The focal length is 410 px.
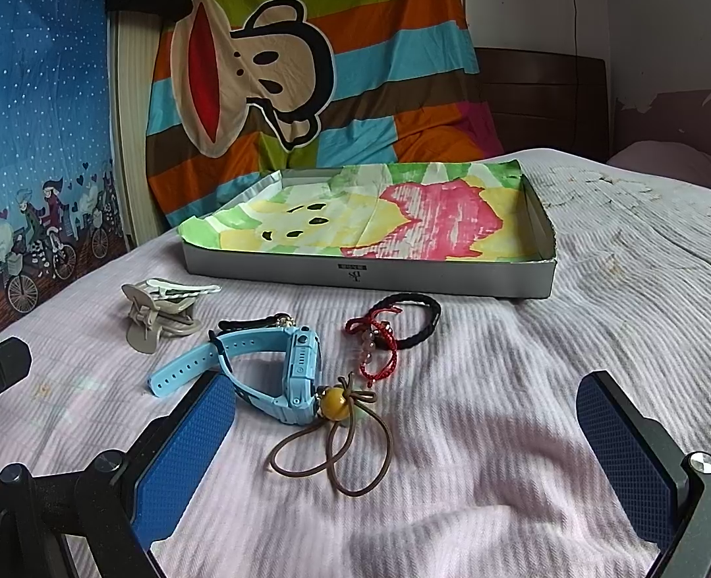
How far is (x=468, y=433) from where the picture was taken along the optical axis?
18.9cm

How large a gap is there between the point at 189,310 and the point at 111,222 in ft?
3.58

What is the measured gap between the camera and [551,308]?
0.27 metres

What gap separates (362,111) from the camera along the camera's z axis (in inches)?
54.30

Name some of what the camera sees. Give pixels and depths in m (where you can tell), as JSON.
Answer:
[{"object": "amber bead", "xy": [335, 404], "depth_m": 0.209}, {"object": "black braided bracelet", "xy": [409, 319]}, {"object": "blue watch", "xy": [274, 369]}, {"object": "shallow grey box", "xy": [366, 276], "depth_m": 0.325}, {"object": "red string bracelet", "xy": [376, 342]}]

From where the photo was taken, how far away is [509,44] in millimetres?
1435

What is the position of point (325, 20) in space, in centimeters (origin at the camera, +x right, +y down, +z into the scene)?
(-15.1, -108.7, 139.2)

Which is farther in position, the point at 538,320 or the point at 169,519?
the point at 538,320

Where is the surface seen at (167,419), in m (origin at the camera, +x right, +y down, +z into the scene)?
(-0.046, 0.032, 0.088)

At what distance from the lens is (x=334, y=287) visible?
13.45 inches

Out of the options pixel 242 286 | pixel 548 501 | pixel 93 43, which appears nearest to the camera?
pixel 548 501

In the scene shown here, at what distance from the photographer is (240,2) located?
4.344ft

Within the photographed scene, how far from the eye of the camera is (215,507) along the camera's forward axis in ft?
0.53

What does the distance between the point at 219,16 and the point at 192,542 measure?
5.599 ft

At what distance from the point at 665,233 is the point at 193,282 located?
1.519 feet

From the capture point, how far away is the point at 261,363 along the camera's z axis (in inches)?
9.98

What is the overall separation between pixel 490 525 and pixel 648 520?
0.346ft

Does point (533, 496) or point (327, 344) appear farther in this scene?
point (327, 344)
